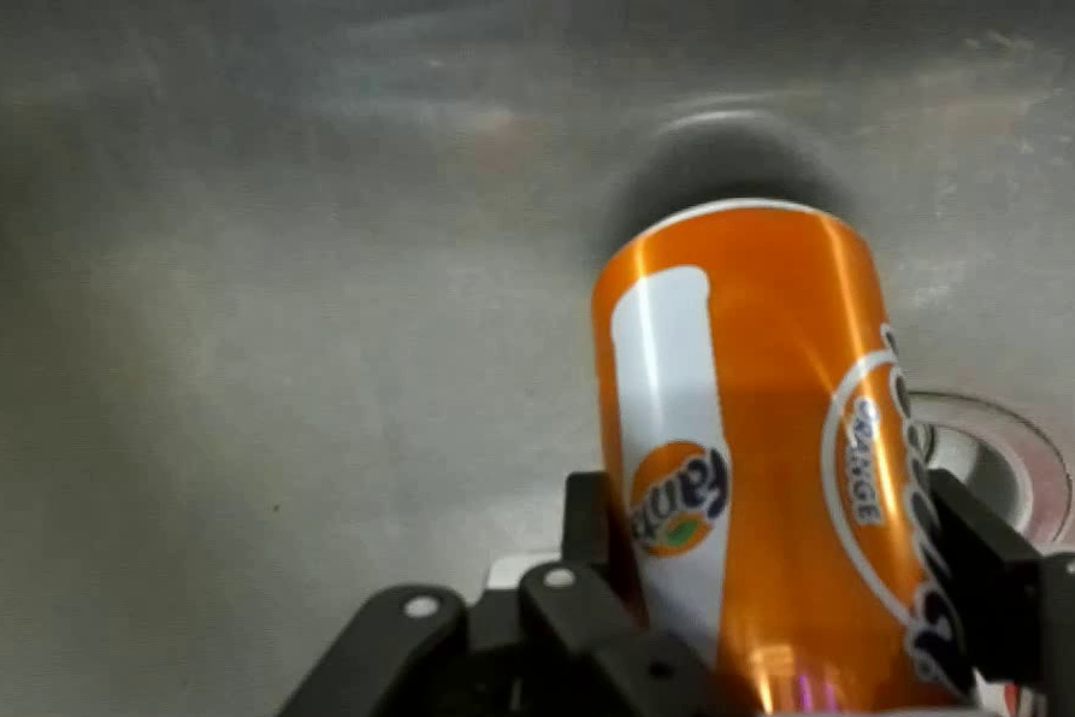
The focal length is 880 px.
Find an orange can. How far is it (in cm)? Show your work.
Pixel: (771, 362)
Opposite edges: (614, 498), (917, 437)
Size in the image = √((917 − 614)² + (498 − 437)²) = 309 px
Actual size ≈ 5.2 cm
Distance = focal length × actual size / size in the image = 880 × 5.2 / 309 = 14.8 cm
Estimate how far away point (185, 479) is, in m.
0.20
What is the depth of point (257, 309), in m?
0.18
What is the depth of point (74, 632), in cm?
16.0
